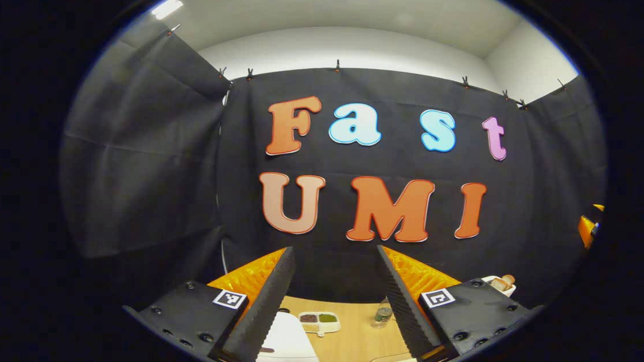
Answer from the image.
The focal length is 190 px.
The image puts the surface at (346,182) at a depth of 29 inches.
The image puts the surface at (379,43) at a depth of 41 inches.
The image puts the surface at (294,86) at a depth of 35 inches.
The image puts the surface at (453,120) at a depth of 26 inches.
